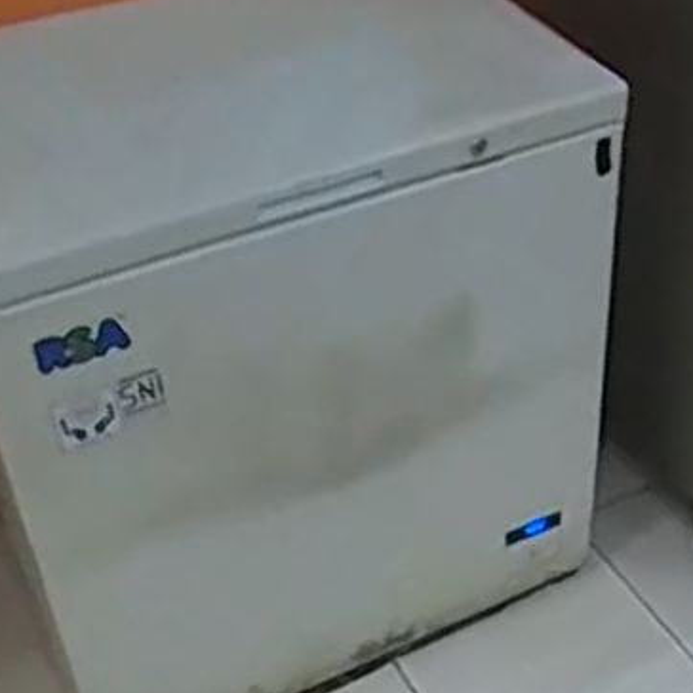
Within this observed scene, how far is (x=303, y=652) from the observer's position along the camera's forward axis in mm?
1806

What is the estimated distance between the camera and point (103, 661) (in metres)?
1.649

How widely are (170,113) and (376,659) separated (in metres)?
0.817

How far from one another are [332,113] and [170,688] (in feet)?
2.526

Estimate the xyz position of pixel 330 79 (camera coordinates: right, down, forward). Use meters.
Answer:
(-0.017, -0.325, 1.632)

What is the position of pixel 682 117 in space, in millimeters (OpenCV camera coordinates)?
(599, -409, 2311)

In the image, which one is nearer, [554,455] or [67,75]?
[67,75]

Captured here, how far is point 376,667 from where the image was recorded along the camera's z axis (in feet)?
6.167

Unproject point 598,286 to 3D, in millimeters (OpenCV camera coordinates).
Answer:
(329, -78, 1688)

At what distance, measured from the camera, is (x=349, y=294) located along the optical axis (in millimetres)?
1527

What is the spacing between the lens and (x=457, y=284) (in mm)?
1596

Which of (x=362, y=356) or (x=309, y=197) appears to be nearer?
(x=309, y=197)

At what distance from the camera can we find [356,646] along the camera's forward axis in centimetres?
184.5

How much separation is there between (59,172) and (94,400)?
332 millimetres

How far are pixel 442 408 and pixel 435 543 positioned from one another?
0.227 meters

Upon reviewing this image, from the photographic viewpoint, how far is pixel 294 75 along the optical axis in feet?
5.351

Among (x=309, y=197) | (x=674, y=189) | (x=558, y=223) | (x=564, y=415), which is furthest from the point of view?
(x=674, y=189)

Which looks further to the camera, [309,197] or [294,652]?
[294,652]

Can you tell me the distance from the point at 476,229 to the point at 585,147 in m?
0.160

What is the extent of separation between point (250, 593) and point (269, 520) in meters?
0.116

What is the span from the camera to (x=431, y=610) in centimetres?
188.1

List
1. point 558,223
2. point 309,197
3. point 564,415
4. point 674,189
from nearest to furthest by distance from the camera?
point 309,197 < point 558,223 < point 564,415 < point 674,189

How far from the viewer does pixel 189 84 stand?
1635 mm
